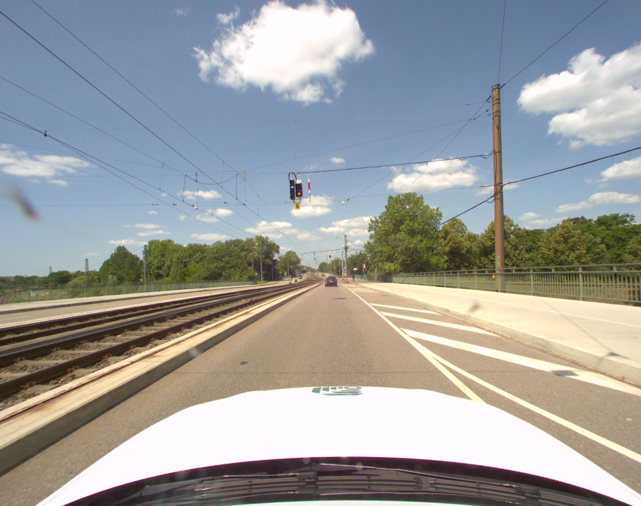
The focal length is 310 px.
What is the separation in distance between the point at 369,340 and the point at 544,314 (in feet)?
16.2

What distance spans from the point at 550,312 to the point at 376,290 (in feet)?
64.9

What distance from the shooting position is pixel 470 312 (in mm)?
9030

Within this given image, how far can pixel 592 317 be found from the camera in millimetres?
6949

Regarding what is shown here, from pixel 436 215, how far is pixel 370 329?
44165 mm

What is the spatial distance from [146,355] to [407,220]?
145ft

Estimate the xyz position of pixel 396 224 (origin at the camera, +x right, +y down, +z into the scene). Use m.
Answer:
(13.08, -4.86, 52.44)

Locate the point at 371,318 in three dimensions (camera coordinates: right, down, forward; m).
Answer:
(1.70, 2.14, 9.92)

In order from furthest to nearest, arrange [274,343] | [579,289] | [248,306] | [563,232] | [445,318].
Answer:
[563,232] → [248,306] → [579,289] → [445,318] → [274,343]

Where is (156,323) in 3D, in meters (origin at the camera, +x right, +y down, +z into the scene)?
(-4.89, 2.11, 9.30)

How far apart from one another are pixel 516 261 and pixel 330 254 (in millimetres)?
34437

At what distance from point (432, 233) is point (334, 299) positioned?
1266 inches

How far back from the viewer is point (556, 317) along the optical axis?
730 centimetres

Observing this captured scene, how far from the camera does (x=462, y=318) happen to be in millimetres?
9164

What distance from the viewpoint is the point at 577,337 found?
5377 mm

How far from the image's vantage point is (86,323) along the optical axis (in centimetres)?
889

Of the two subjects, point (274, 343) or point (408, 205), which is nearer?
point (274, 343)

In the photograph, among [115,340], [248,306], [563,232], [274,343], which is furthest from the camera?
[563,232]

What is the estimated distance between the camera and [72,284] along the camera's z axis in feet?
83.9

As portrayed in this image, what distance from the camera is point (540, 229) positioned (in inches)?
2825

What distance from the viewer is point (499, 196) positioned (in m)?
16.5

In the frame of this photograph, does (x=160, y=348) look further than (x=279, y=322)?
No

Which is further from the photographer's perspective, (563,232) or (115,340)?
(563,232)
